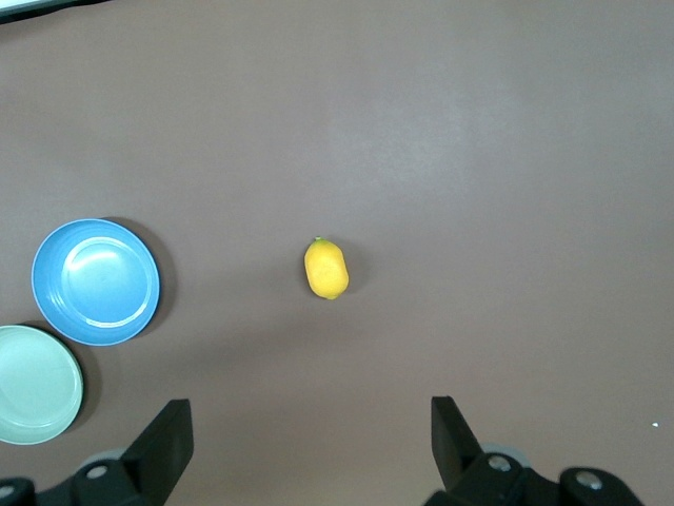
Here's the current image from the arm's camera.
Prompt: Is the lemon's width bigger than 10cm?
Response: Nope

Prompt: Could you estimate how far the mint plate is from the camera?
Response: 64.9cm

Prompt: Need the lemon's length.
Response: 9.2cm

